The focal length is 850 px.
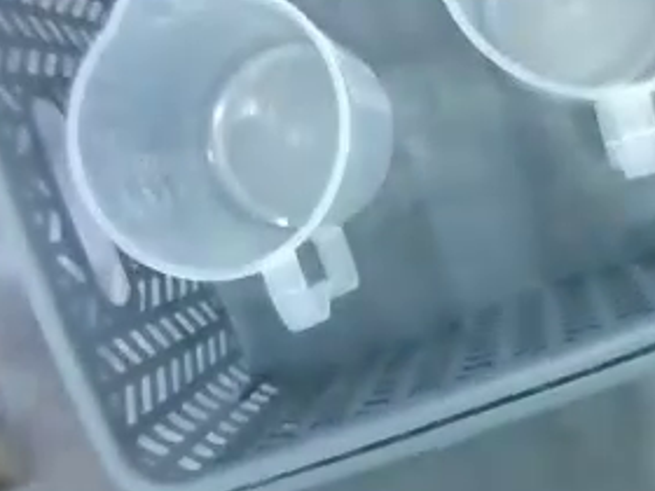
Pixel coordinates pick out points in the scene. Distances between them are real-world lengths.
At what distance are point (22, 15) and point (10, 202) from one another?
0.304 ft

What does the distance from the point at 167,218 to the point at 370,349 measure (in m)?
0.114

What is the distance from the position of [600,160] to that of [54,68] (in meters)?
0.229

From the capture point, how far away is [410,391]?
271 millimetres

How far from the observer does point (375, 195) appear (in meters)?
0.369

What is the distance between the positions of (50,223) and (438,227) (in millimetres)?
163

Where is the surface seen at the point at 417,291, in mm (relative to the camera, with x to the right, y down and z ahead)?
(39, 20, 369)

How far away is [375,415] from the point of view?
0.257 metres

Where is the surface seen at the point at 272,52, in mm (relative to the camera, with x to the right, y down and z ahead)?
(-25, -86, 374)

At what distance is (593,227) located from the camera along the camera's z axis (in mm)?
349

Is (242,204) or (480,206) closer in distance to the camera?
(480,206)

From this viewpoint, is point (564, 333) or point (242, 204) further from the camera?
point (242, 204)

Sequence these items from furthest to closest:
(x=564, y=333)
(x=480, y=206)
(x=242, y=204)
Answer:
(x=242, y=204)
(x=480, y=206)
(x=564, y=333)

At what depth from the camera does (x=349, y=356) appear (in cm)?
37.7

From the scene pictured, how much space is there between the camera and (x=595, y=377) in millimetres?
234

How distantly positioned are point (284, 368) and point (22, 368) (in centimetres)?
120.4

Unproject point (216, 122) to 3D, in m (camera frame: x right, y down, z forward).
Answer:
(-0.051, -0.057, 0.384)

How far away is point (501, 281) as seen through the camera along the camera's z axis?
0.360 m

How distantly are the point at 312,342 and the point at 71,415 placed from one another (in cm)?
118.5

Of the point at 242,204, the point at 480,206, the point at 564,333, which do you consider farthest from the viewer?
the point at 242,204

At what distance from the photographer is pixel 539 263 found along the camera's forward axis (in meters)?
0.355

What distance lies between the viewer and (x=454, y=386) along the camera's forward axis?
252 millimetres
